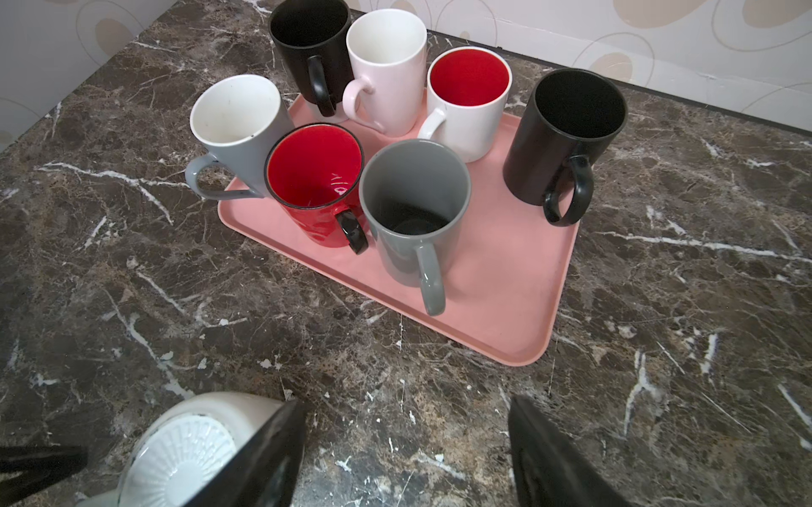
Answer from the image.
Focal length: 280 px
**Question:** Of the pink tray near (503,280) and the red mug near (314,164), which is farther away from the fingertips on the gripper?
**Answer:** red mug

**Question:** Which side of the white mug near (387,34) are the jaws on in the picture, left or right?
**Answer:** right

**Question:** To put the white mug near (387,34) at the pink tray near (503,280), which way in the frame must it move? Answer with up or down.
**Answer:** down

